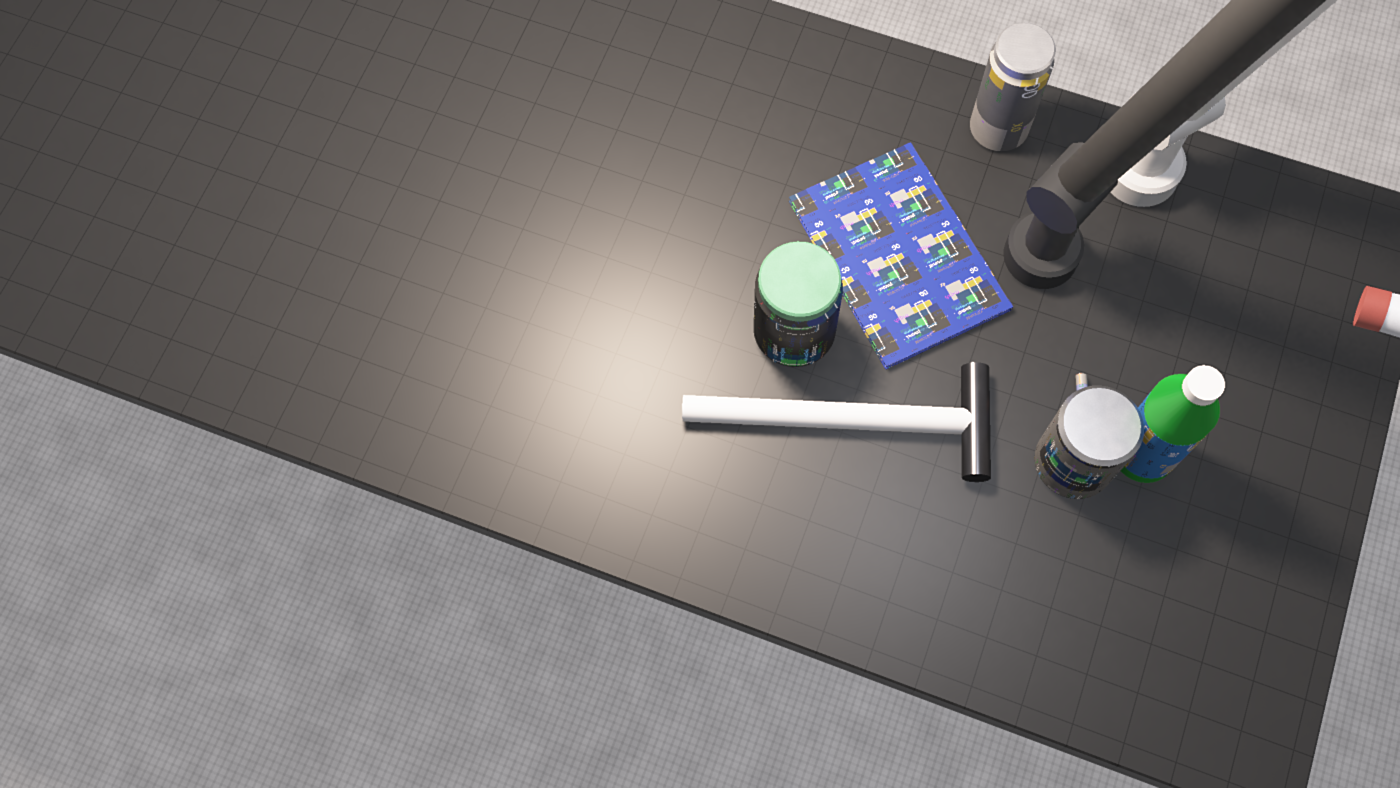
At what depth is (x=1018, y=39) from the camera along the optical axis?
1.312 m

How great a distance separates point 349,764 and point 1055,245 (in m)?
1.358

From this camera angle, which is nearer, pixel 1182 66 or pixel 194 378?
pixel 1182 66

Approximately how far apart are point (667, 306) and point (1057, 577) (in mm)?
450

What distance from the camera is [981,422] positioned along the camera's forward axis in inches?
51.46

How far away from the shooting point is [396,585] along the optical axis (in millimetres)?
2204

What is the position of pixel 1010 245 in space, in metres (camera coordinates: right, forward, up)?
(0.301, 1.363, 0.144)

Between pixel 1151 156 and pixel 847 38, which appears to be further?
pixel 847 38

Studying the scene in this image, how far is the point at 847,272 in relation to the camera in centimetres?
138.2

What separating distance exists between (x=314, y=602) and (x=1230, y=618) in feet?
4.695

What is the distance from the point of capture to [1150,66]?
2.500 meters

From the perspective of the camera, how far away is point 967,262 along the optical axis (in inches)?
54.43

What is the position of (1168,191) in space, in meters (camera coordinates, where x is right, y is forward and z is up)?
(0.461, 1.386, 0.199)

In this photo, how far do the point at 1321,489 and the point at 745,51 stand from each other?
2.350 ft

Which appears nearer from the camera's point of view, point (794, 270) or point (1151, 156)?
point (794, 270)

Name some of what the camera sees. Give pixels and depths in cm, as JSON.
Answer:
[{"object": "hammer", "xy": [870, 417], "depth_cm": 131.3}, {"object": "bottle", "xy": [1175, 422], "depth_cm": 118.1}]

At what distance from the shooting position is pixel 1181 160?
4.553 ft

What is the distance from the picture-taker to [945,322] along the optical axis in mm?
1361
